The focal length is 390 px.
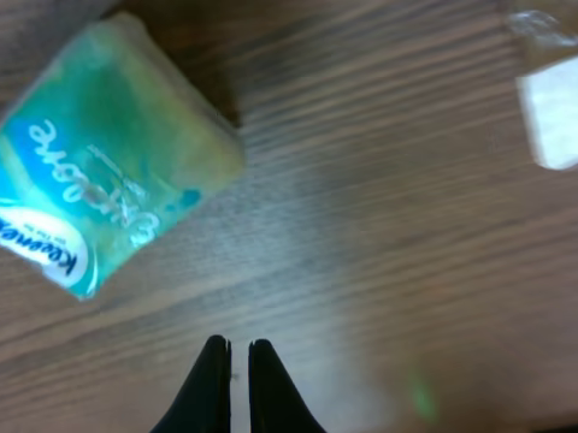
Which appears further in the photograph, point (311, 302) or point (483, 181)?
point (311, 302)

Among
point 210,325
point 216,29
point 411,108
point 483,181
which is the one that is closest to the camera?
point 216,29

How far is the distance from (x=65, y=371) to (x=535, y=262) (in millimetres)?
225

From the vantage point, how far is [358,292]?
0.180 metres

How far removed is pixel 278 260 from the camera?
161mm

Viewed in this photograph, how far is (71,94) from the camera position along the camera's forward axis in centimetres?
8.6

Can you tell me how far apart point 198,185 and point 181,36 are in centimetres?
4.3

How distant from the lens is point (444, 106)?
0.134m

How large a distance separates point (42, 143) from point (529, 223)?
0.589ft

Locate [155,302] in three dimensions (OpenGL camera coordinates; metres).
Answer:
(-0.057, -0.037, -0.163)

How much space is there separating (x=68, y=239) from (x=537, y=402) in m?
0.293

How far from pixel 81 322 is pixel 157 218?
0.094 m

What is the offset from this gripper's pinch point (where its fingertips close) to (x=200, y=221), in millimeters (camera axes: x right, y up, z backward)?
(-24, 32, -50)

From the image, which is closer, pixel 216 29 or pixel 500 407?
pixel 216 29

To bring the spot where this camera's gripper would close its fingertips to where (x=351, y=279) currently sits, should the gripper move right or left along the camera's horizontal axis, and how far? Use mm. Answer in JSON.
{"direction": "right", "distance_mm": 36}

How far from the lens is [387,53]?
0.396ft

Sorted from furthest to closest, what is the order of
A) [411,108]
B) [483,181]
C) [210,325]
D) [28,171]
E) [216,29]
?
[210,325] → [483,181] → [411,108] → [216,29] → [28,171]

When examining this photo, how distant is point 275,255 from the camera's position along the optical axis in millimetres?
159

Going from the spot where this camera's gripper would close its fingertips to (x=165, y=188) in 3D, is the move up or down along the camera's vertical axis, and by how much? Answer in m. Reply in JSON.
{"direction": "up", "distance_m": 0.042}

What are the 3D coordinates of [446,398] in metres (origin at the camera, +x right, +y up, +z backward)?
(0.094, -0.110, -0.245)

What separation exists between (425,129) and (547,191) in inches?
2.49

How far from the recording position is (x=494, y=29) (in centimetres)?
12.3

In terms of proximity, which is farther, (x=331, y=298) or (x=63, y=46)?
(x=331, y=298)

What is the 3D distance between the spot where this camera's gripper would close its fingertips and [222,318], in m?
0.085

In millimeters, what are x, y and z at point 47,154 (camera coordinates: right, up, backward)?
(-58, 15, -88)

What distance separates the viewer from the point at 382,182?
0.147 meters

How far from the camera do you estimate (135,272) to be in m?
0.153
